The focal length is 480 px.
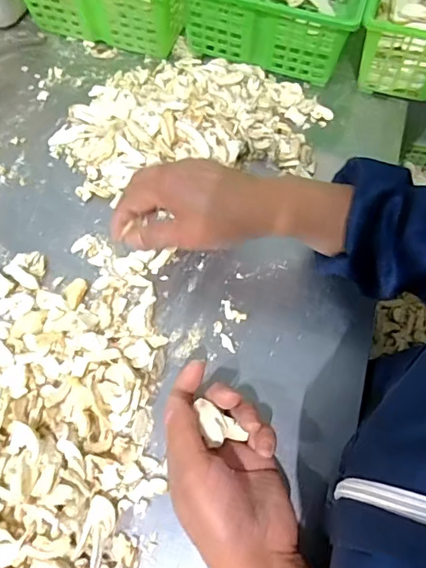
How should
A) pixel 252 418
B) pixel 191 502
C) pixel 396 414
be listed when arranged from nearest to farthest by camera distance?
pixel 396 414 < pixel 191 502 < pixel 252 418

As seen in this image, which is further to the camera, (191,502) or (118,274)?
(118,274)

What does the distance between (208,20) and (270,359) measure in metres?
0.391

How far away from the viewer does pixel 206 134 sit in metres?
0.519

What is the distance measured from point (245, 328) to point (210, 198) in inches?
5.20

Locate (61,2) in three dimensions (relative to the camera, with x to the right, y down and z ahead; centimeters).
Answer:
(-18.6, -35.0, 57.0)

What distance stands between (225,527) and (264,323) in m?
0.182

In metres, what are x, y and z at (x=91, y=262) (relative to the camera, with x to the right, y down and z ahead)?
(-0.120, -0.025, 0.484)

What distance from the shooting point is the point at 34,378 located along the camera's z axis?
43.0 centimetres

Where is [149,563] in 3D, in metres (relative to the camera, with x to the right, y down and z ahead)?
(-0.046, 0.203, 0.378)

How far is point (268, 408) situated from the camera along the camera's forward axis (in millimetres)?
424

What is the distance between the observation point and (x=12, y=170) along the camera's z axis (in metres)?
0.534

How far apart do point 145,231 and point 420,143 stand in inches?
32.85

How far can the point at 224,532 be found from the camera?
1.054ft

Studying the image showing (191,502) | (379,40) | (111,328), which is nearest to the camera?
(191,502)

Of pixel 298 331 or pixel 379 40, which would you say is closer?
pixel 298 331

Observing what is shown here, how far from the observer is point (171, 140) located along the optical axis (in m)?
0.526

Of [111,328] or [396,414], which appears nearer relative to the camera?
[396,414]

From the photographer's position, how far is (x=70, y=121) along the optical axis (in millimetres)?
549

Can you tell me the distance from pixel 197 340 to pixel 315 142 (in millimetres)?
282

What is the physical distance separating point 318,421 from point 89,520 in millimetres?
197

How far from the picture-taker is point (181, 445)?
0.345 metres

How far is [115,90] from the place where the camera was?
55.9 cm
